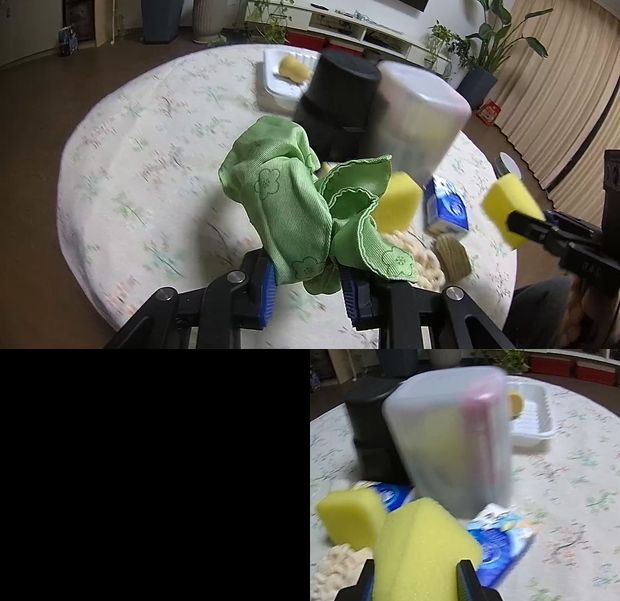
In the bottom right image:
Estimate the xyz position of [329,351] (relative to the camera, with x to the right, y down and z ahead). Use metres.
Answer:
(-1.248, -1.259, 2.029)

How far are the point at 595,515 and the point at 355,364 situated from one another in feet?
8.560

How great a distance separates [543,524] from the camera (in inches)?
9.56

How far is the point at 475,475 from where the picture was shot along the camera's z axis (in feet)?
0.725

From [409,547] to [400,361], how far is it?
2135mm

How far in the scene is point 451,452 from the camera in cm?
21.2

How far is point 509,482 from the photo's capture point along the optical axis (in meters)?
0.249

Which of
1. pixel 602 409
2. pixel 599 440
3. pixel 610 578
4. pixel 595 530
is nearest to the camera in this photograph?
pixel 610 578

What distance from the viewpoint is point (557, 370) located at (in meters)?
1.838

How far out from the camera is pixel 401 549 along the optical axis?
0.102 m

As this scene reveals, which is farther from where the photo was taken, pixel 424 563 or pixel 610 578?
pixel 610 578

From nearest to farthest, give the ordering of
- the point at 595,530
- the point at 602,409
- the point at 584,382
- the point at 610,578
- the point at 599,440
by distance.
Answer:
1. the point at 610,578
2. the point at 595,530
3. the point at 599,440
4. the point at 602,409
5. the point at 584,382

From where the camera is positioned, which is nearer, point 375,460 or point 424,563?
point 424,563

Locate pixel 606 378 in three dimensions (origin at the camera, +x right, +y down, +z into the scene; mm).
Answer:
(1177, -797, 1741)

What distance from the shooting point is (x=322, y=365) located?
2188mm

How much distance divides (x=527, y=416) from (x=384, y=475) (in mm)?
258

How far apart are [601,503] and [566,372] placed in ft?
6.301

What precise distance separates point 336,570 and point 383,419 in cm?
15.4

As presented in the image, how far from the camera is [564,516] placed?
0.814 feet

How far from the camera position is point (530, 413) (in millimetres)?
420

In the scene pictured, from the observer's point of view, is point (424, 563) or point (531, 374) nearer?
point (424, 563)

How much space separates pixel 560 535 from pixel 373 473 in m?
0.211

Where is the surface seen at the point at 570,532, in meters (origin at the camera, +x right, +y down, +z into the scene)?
(0.106, 0.054, 0.232)
